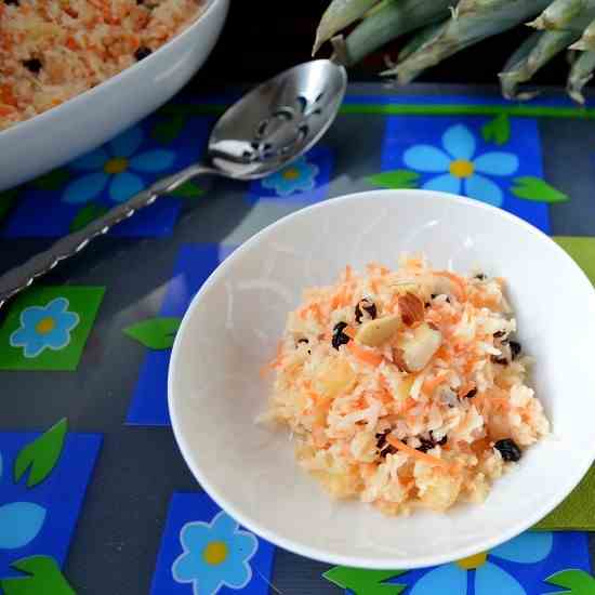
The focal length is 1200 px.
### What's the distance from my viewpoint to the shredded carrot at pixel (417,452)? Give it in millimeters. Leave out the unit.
459

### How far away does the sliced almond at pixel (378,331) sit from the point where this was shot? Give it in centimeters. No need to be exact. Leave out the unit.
47

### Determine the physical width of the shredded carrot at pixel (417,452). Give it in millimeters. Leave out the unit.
3

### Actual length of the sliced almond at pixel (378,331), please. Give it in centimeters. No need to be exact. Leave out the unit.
2

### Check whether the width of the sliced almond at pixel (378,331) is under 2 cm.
Yes

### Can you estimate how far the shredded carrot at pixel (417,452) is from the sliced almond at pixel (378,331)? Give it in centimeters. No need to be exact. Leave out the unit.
5

